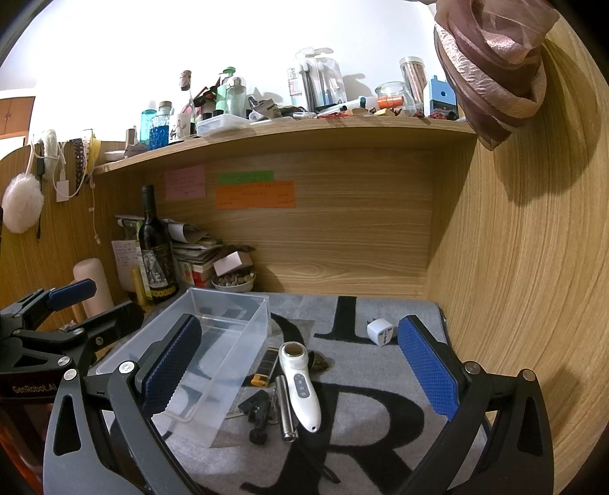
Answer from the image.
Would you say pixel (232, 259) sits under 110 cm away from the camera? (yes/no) Yes
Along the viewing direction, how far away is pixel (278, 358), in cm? 34.2 cm
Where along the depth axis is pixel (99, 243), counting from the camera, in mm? 431 mm
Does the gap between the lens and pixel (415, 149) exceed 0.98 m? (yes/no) No
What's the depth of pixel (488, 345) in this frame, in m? 0.209 m
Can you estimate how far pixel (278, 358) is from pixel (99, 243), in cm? 51.3 cm
